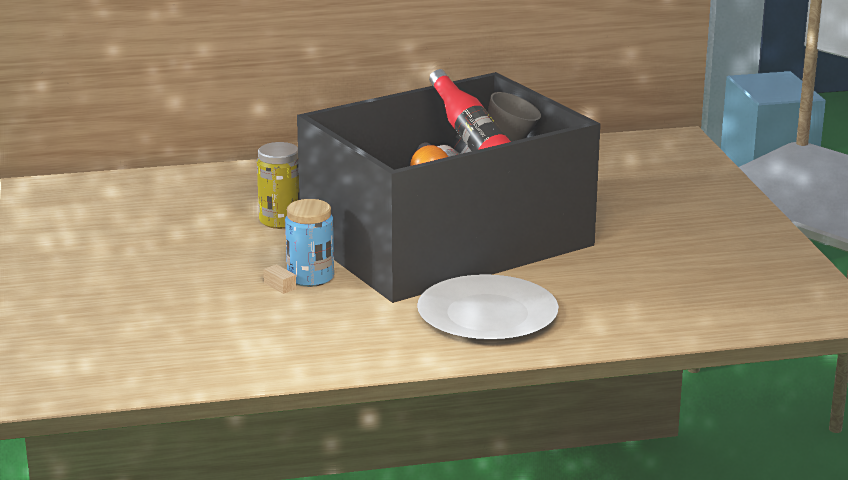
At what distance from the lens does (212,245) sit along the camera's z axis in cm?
285.5

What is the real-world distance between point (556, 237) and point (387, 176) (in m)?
0.36

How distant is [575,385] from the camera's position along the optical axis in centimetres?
357.8

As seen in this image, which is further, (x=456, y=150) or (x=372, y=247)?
(x=456, y=150)

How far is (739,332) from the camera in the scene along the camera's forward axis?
101.35 inches

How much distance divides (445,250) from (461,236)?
3.5cm

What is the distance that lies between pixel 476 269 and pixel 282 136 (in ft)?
2.11

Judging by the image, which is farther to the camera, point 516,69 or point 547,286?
point 516,69

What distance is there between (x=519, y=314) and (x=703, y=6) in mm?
952

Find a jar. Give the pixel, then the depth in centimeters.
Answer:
(277, 182), 287.3 centimeters

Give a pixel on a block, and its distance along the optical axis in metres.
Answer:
(279, 279), 2.687 metres

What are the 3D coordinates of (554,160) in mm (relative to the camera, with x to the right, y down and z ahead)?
(211, -129, 2738)

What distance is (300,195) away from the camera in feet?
9.37

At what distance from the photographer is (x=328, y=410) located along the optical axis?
11.419 ft

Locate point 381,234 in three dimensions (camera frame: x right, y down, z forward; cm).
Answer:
(-6.6, -0.9, 264.1)

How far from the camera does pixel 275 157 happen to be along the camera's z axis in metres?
2.86

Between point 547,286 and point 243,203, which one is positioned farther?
point 243,203

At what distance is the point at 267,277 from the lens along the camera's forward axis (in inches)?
106.78

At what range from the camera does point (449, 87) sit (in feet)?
9.26
